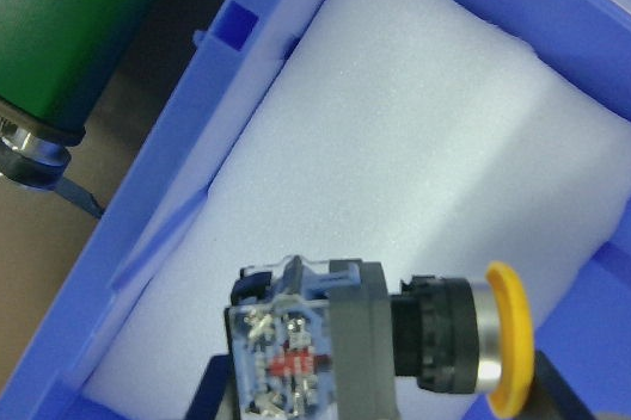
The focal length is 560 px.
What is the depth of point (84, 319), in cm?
15.6
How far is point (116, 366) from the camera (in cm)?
27.5
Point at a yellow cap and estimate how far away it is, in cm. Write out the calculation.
Pixel: (507, 400)
Endpoints: (509, 266), (511, 418)
Apparent size = sqrt((511 - 509)**2 + (418 - 266)**2) = 152 px
Physical size ~ 3.8 cm
Depth = focal length * physical size / apparent size = 560 * 3.8 / 152 = 14.0 cm
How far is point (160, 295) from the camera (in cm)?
27.0
